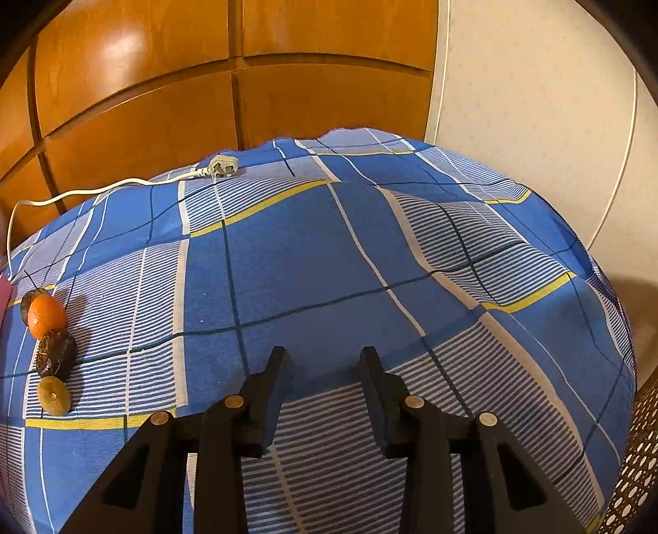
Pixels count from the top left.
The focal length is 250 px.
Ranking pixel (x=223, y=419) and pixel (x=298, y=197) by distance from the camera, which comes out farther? Pixel (x=298, y=197)
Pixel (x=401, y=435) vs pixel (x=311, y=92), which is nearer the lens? Pixel (x=401, y=435)
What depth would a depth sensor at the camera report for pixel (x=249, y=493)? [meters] 0.075 meters
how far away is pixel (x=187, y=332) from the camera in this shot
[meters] 0.130 meters
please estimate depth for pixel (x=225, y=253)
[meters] 0.179 meters
